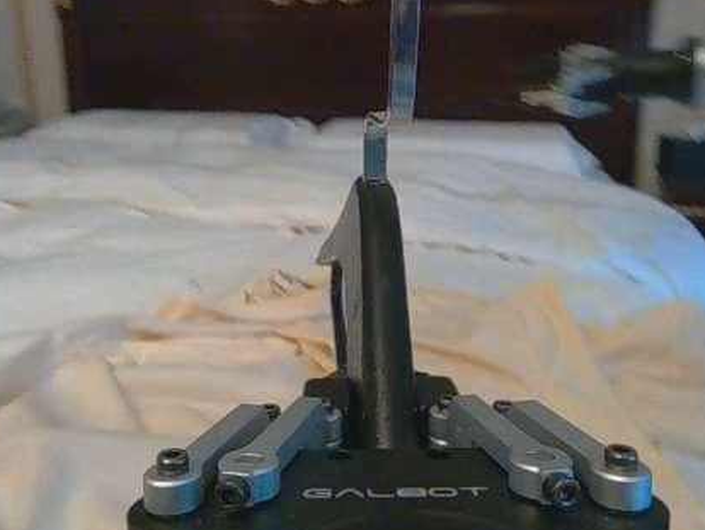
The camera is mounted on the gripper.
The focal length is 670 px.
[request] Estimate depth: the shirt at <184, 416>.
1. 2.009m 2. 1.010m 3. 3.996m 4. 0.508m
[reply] 4.
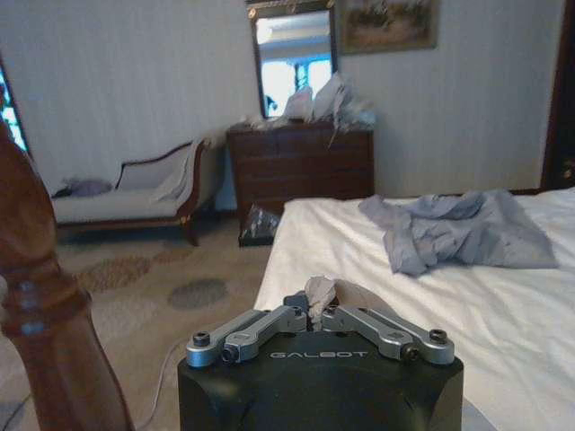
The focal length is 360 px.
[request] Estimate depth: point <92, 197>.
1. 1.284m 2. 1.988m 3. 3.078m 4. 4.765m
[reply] 3.
